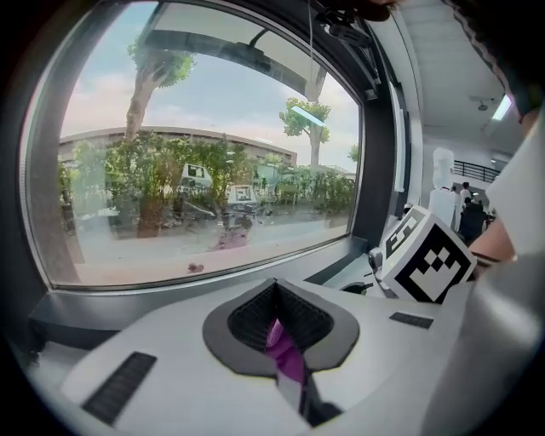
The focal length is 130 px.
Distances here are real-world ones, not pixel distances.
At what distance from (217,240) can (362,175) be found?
0.533 m

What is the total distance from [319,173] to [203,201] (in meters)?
0.284

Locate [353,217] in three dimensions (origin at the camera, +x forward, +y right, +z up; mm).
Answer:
(470, 325, -1)

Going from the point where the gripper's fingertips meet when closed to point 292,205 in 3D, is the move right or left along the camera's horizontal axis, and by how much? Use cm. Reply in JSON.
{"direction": "right", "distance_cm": 3.6}

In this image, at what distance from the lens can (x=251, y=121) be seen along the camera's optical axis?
19.5 centimetres

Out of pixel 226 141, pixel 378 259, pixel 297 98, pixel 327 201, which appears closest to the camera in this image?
pixel 378 259

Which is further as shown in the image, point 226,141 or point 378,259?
point 226,141

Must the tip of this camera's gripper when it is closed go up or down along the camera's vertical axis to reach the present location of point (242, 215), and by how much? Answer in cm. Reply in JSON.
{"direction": "up", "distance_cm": 5.6}

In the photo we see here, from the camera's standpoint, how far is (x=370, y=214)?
0.415m

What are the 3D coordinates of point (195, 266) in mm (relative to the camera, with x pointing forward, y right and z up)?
(193, -133, -85)

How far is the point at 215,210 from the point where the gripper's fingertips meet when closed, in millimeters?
150

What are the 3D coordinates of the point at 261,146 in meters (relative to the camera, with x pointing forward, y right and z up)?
(0.216, -0.022, 0.130)

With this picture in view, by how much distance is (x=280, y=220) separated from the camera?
28.0 cm

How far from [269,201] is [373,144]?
0.474 m

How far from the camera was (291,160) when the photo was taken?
0.857ft

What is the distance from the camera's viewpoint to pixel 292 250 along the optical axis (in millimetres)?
314

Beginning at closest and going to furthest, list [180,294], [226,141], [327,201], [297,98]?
[180,294], [226,141], [297,98], [327,201]

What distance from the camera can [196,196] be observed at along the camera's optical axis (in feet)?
0.583

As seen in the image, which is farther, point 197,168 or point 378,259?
point 197,168

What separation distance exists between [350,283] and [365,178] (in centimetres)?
38.3

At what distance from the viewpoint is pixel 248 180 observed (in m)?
0.219

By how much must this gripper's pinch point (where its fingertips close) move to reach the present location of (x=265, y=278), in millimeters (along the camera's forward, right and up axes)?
(103, -22, -53)

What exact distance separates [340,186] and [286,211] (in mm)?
234

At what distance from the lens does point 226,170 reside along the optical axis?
195 mm

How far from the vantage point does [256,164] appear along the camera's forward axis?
22.1 cm

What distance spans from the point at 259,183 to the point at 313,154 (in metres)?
0.169

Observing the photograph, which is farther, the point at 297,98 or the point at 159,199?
the point at 297,98
